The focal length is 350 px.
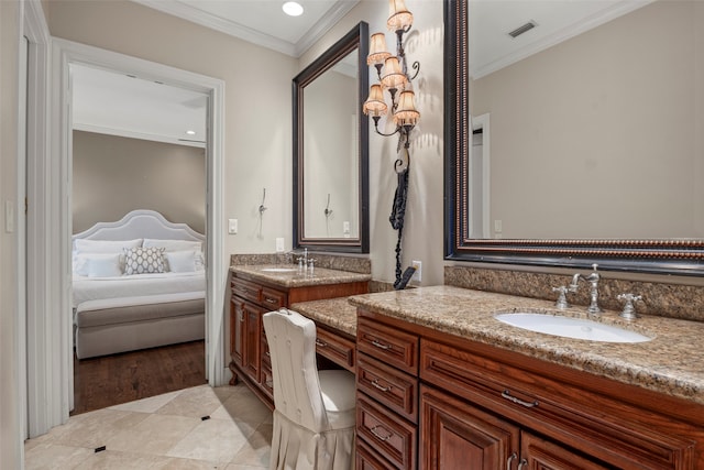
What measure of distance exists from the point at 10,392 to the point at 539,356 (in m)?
1.86

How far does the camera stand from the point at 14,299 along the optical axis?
1467 mm

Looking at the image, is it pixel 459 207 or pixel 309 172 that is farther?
pixel 309 172

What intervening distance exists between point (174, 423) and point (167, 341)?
5.48 ft

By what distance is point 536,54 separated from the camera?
147cm

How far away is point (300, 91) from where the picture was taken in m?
3.08

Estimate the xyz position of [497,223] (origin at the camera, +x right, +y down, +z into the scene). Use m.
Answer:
(0.66, -0.05, 1.59)

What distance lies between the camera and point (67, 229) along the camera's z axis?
7.32ft

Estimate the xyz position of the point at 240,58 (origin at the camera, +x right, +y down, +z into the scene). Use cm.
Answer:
(-92, -145, 291)

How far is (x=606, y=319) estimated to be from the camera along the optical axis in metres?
1.07

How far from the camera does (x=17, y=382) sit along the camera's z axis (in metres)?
1.48

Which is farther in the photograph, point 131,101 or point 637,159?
point 131,101

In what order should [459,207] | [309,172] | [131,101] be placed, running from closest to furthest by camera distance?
[459,207], [309,172], [131,101]

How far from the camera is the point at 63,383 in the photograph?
7.27 ft

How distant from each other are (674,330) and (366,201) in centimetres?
163

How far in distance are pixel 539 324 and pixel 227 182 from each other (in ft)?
7.93

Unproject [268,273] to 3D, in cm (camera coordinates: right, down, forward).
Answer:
(-56, 26, 238)

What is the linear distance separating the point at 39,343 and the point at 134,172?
399 centimetres

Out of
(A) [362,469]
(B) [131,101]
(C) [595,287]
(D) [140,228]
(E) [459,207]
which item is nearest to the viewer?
(C) [595,287]

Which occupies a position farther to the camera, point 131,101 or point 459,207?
point 131,101

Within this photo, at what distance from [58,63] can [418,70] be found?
86.7 inches

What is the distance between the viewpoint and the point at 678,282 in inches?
41.8

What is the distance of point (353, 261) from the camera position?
242cm
